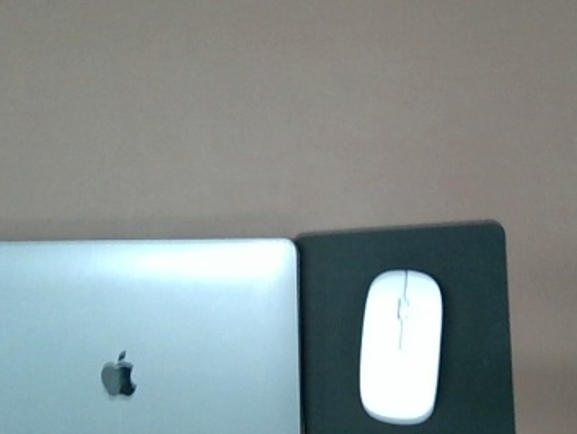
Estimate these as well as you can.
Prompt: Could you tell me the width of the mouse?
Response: About 2.3 inches

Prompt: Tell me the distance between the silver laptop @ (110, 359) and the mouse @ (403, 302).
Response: About 9.5 inches

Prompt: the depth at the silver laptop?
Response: About 20.0 inches

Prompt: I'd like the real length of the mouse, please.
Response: About 4.6 inches

